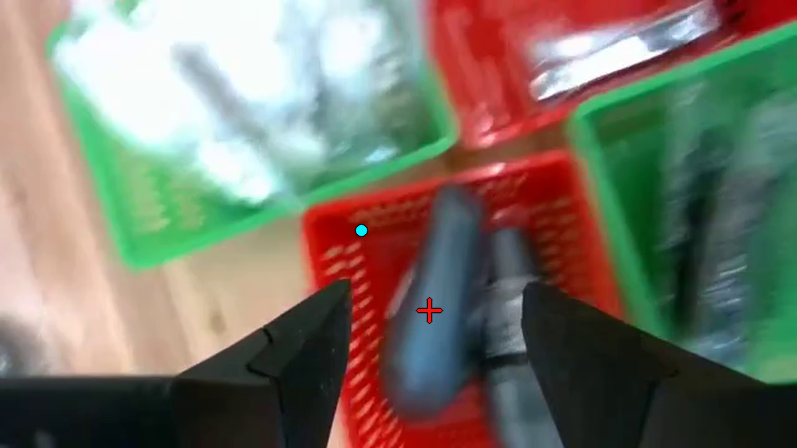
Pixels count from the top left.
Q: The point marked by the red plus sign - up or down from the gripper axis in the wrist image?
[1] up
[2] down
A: [2] down
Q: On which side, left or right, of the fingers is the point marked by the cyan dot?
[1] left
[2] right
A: [1] left
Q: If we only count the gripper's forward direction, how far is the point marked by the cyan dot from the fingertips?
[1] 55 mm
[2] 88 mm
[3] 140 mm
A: [2] 88 mm
